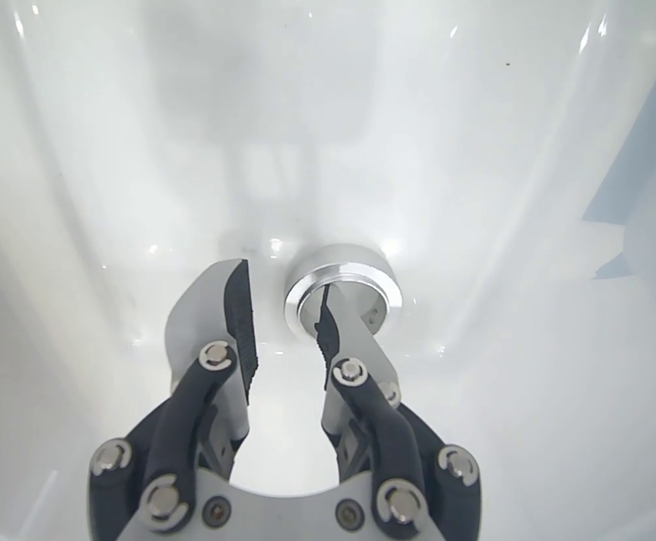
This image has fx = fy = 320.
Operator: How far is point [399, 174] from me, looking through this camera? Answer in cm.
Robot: 11.8 centimetres
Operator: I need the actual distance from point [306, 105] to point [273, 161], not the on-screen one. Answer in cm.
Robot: 2.1 centimetres
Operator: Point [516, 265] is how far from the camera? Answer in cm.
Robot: 14.5 centimetres
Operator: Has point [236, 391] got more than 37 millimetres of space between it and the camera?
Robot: Yes
